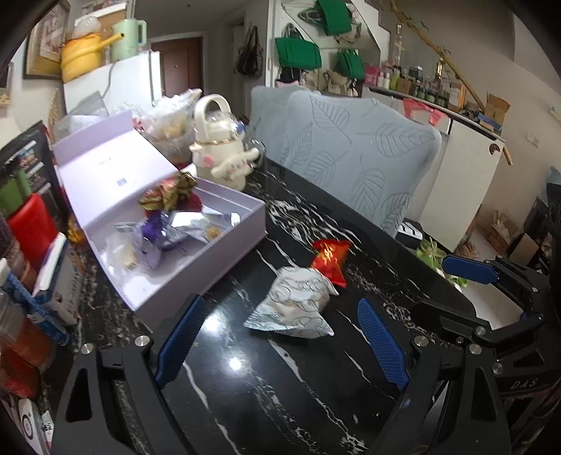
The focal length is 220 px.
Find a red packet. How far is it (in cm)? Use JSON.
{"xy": [330, 257], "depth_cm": 25.9}
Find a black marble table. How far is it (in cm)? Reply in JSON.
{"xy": [281, 385], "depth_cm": 17.2}
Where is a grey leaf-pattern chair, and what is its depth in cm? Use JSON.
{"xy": [358, 154], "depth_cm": 46.2}
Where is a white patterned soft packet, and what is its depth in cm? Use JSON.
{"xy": [295, 303], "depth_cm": 19.1}
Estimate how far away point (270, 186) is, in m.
0.450
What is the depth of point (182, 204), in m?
0.310
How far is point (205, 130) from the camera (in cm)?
30.2
